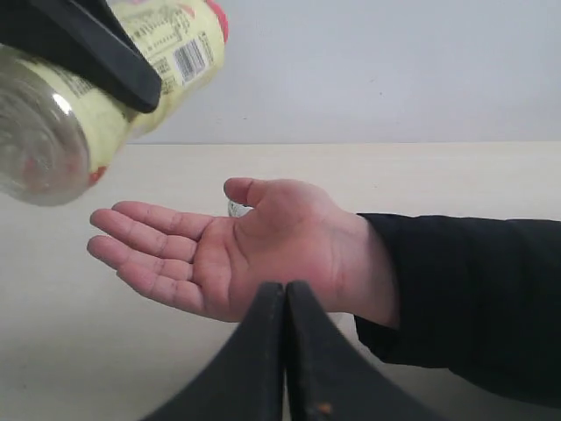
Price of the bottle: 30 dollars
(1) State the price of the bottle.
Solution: The bottle costs 30 dollars.
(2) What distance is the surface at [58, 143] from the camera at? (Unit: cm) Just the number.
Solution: 13.7
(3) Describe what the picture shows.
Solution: A dark gripper holds a bottle with a pale yellow label near a person's open, palm-up hand in a black sleeve, above a light-coloured table.
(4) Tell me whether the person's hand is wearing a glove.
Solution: No, it's bare.
